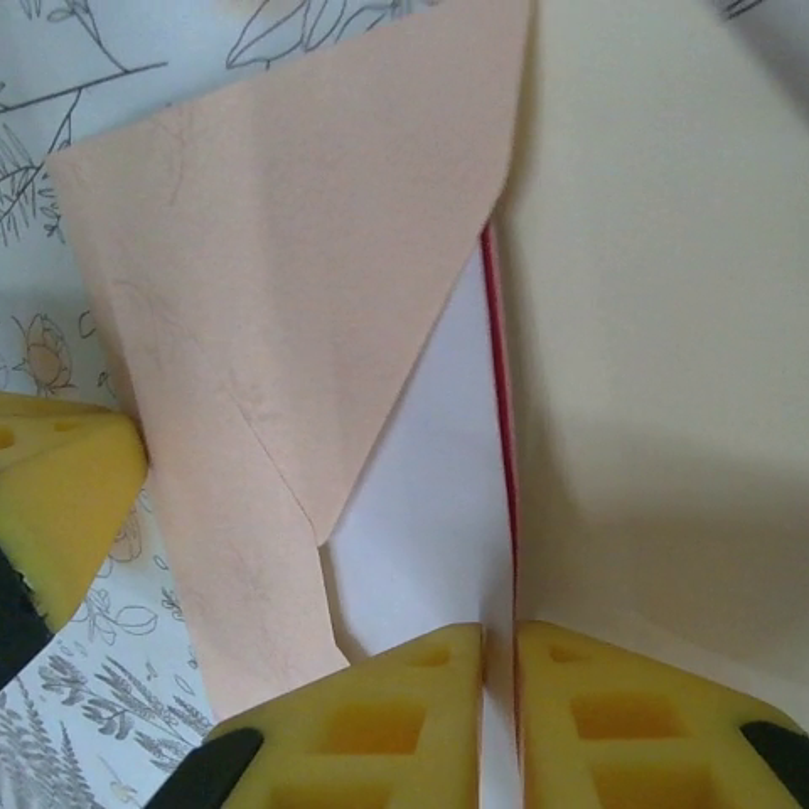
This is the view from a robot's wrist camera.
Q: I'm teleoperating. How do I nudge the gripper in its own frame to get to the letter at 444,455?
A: Left 0.8 centimetres, up 2.2 centimetres and forward 1.8 centimetres.
